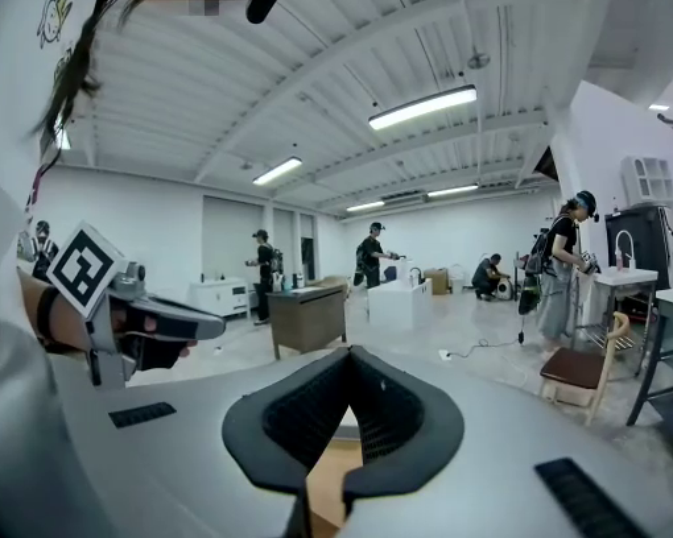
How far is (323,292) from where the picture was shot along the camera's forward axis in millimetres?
2186

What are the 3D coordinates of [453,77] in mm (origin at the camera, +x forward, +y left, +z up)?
(1310, -1194, 1991)

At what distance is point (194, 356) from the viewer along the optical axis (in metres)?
2.083

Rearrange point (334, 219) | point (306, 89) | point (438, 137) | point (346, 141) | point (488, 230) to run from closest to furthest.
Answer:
point (306, 89) < point (438, 137) < point (346, 141) < point (488, 230) < point (334, 219)

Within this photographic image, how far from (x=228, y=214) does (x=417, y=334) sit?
448.3 cm

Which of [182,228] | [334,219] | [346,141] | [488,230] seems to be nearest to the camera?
[346,141]

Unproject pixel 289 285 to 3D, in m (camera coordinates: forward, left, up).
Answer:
(2.270, 0.539, -0.193)

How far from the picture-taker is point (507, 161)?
9.310 ft

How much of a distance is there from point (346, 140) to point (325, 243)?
10.383 ft

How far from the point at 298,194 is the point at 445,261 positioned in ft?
14.382

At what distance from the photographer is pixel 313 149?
2.940 meters

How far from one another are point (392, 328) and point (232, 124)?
366.6 centimetres

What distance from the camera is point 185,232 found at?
10.959 feet

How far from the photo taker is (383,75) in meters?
1.446

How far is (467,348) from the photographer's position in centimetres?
185.0

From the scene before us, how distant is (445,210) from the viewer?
191.41 inches

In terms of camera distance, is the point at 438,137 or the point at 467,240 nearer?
the point at 438,137

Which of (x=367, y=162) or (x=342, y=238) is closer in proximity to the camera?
(x=367, y=162)

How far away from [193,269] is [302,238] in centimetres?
285.8

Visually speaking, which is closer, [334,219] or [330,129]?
[330,129]

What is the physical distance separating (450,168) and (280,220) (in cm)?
438.6

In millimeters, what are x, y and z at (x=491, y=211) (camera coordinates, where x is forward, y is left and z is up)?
(4144, -4008, 1434)

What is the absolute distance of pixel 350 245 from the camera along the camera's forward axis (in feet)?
19.183
